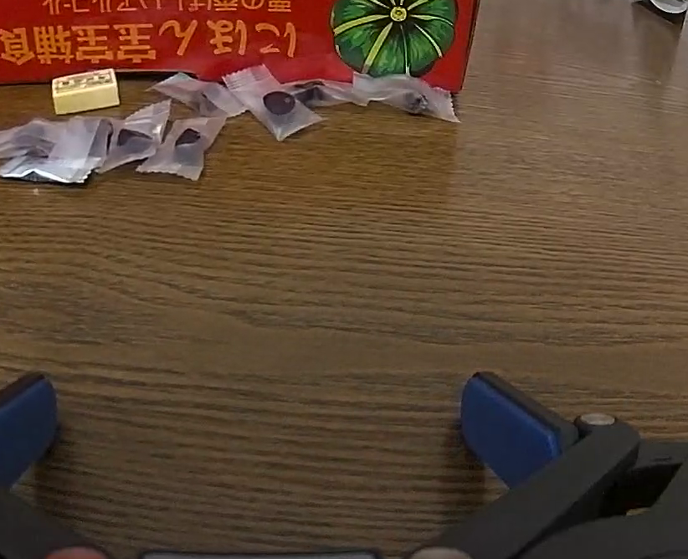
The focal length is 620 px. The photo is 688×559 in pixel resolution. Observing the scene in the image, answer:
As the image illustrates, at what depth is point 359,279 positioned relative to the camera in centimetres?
19.6

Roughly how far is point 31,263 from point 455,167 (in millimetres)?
167

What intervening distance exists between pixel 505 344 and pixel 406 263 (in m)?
0.044

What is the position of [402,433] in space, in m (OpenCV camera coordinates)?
(0.015, 0.039, 0.155)

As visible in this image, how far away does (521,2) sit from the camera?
45.4 cm

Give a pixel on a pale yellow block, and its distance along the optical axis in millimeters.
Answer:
(87, 94), 259 millimeters

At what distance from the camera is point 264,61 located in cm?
28.2

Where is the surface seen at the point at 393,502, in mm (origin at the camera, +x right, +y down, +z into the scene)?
(13, 52, 140)

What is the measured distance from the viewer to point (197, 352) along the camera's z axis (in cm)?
16.8

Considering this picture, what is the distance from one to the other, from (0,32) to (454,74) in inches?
9.02

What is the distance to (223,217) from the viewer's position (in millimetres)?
213

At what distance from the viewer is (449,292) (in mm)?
195

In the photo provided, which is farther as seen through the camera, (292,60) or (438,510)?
(292,60)

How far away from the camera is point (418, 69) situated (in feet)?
0.939

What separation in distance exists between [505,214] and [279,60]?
0.132 m

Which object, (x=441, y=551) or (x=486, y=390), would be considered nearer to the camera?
(x=441, y=551)

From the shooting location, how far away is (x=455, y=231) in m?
0.219
